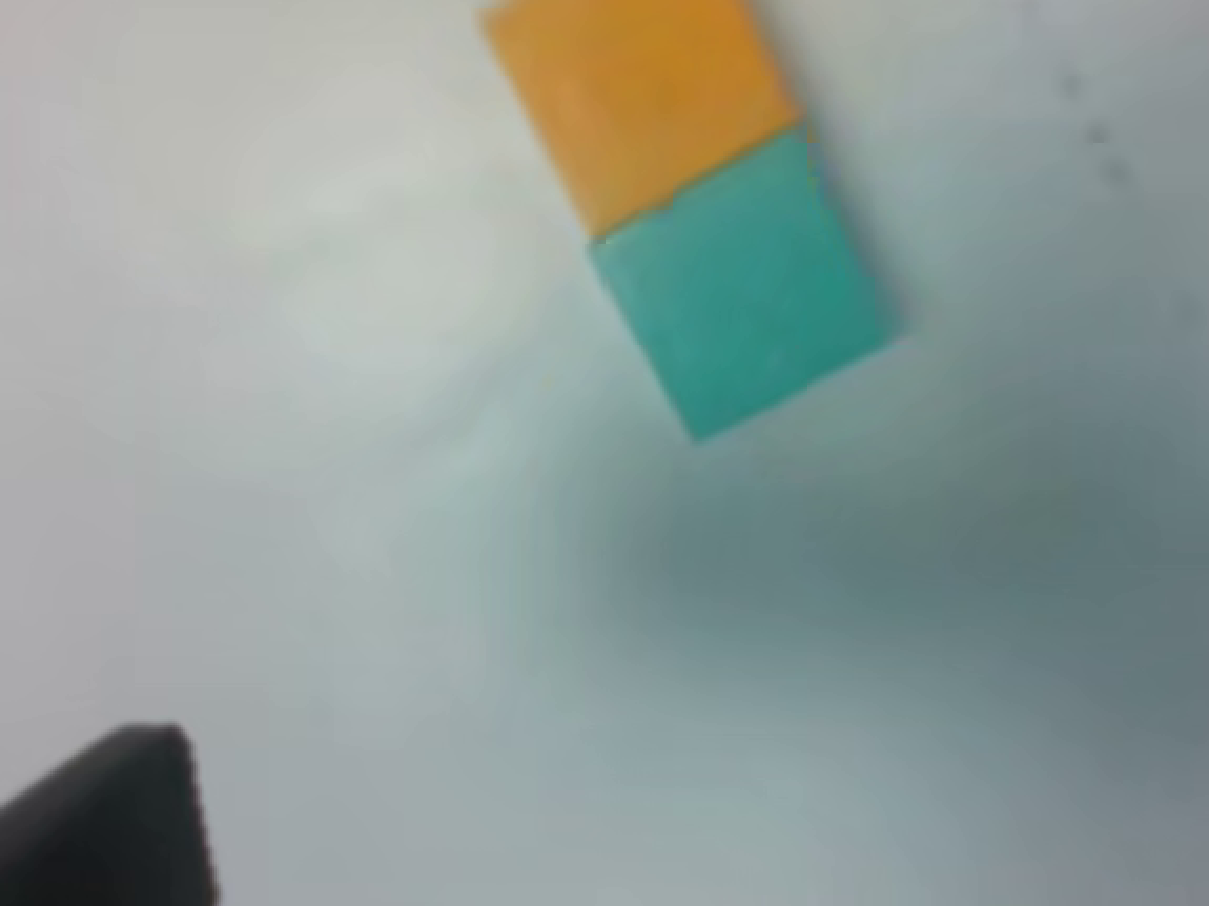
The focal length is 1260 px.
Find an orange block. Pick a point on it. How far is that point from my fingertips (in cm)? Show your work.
Where the fingertips would meet: at (717, 778), depth ≈ 12.0 cm
Orange block: at (642, 78), depth ≈ 24.4 cm
Forward = object depth - fingertip depth = 24.4 - 12.0 = 12.4 cm
Right of the fingertips ≈ -1.0 cm
Down from the fingertips ≈ -10.3 cm
Total distance = √(forward² + right² + down²) = √(12.4² + (-1.0)² + (-10.3)²) = 16.2 cm
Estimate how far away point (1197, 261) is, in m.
0.255
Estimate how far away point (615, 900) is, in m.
0.278
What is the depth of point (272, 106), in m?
0.244
